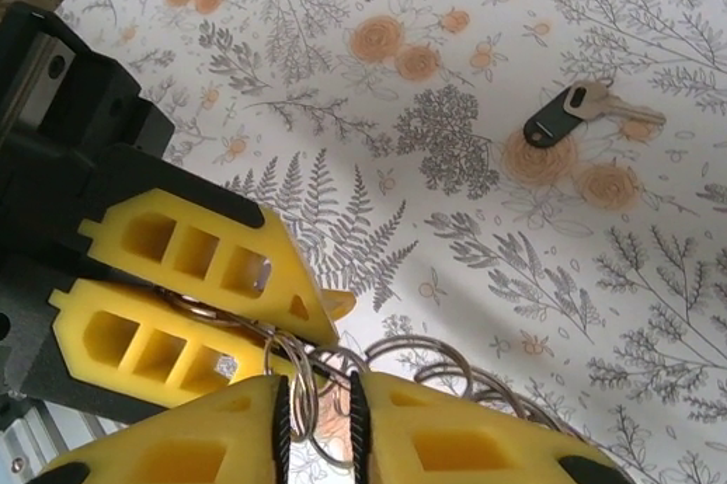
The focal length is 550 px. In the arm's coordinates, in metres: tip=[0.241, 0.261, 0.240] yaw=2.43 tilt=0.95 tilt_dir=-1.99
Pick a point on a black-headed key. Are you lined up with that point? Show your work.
Black-headed key: at (557, 117)
Spot straight below the gripper: (484, 432)
Error right in the picture ~ 0.069 m
Error up in the picture ~ 0.169 m
Picture right, in the arm's axes = (cos(yaw), sin(yaw)) = (cos(2.43), sin(2.43)) = (-0.757, 0.653)
Picture up, in the arm's axes = (-sin(yaw), cos(yaw)) = (-0.653, -0.757)
Move = error right * picture right + error up * picture up = 0.069 * (-0.757, 0.653) + 0.169 * (-0.653, -0.757) = (-0.163, -0.083) m
New position = tip + move = (0.241, 0.261) + (-0.163, -0.083) = (0.078, 0.178) m
Length of the move = sqrt((-0.163)**2 + (-0.083)**2) = 0.183 m
Lined up (within 0.02 m)? 0.183 >= 0.02, so no
